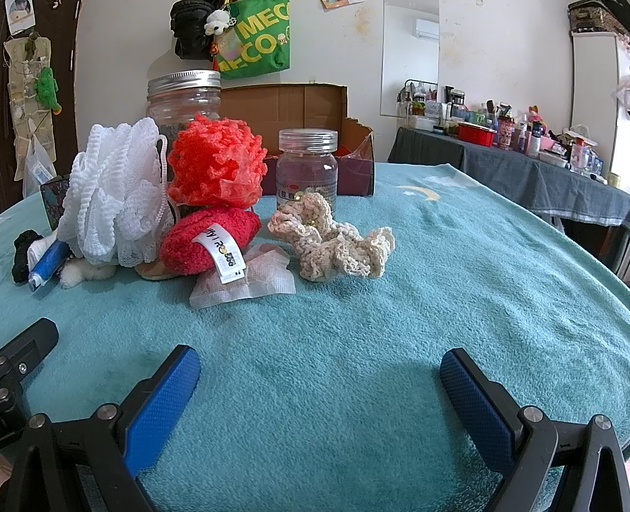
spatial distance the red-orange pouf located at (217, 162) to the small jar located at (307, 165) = 7.4 cm.
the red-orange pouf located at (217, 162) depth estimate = 12.6 cm.
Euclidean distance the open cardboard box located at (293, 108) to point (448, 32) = 126.3 cm.
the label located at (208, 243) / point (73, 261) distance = 13.3 cm.
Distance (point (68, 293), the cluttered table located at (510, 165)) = 102.8 cm.
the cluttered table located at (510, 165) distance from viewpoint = 73.6 cm.
